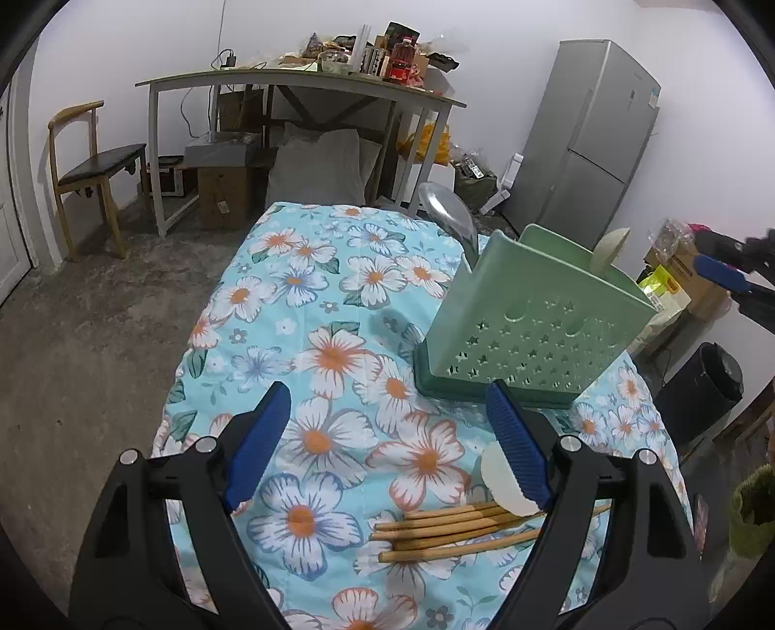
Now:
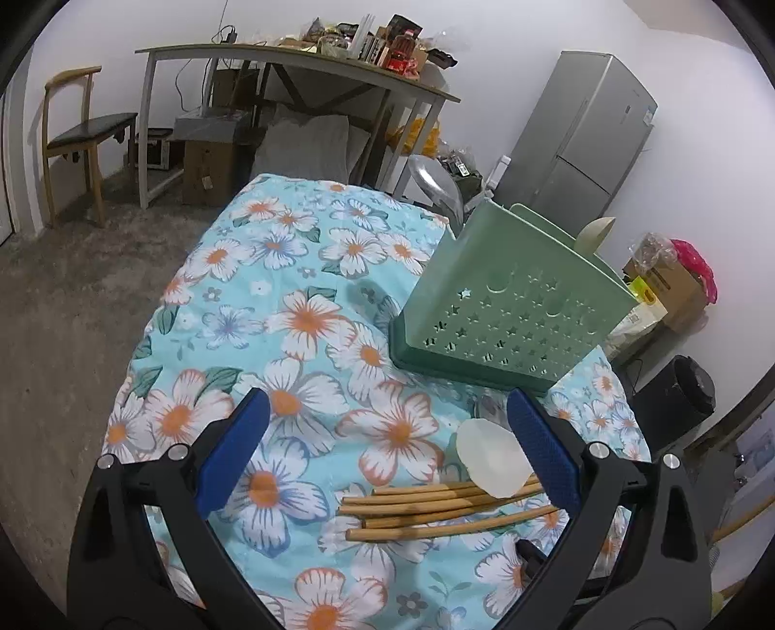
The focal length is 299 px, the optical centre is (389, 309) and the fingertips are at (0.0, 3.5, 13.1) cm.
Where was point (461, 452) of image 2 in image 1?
[484, 474]
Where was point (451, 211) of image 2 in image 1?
[465, 238]
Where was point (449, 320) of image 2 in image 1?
[470, 350]
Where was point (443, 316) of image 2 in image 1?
[464, 347]
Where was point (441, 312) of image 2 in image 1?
[461, 344]
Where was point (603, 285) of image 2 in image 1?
[621, 301]
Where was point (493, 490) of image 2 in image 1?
[514, 509]
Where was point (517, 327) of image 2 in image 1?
[537, 349]
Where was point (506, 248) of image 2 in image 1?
[521, 279]
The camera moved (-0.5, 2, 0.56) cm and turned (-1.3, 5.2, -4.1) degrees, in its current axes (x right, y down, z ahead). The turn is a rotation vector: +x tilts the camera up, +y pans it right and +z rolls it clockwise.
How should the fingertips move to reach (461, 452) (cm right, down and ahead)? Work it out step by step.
Same point in image 1: (484, 474)
Lens distortion: too large to triangulate
Estimated depth ≈ 16.6 cm
Right of the camera ≈ 4.4 cm
Down from the camera ≈ 8.9 cm
Offset = (right, down, depth) - fingertips = (4.4, 8.9, 16.6) - (0.0, 3.5, 13.1) = (4.4, 5.4, 3.5) cm
Would closing now pinch that exact spot? no
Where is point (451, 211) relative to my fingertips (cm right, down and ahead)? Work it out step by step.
Same point in image 1: (465, 238)
Lens distortion: too large to triangulate
Estimated depth ≈ 20.4 cm
Right of the camera ≈ 4.5 cm
Down from the camera ≈ -7.1 cm
Offset = (right, down, depth) - fingertips = (4.5, -7.1, 20.4) - (0.0, 3.5, 13.1) = (4.5, -10.6, 7.3) cm
Would closing now pinch that exact spot? no
